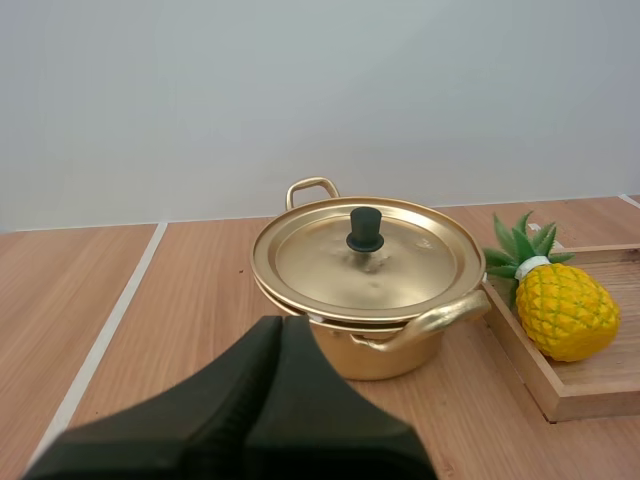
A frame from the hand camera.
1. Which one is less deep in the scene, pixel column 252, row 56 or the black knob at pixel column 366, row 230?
The black knob at pixel column 366, row 230.
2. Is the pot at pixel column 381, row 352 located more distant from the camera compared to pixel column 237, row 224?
No.
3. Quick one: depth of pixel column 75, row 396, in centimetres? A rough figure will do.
Roughly 27 cm.
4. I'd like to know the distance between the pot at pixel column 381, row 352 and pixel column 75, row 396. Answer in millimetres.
Roughly 214 mm.
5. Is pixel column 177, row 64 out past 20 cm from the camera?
Yes.
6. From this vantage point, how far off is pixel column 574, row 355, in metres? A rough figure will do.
Roughly 0.26 m.
